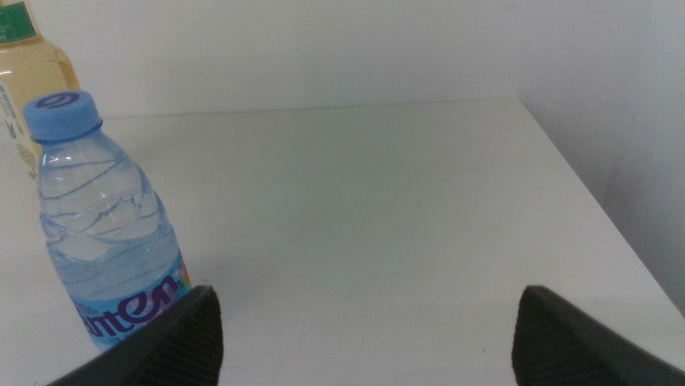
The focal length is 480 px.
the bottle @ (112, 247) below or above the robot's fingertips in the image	above
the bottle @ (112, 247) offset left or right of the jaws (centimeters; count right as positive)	-13
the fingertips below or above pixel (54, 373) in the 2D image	above
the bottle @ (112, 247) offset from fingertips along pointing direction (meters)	0.13
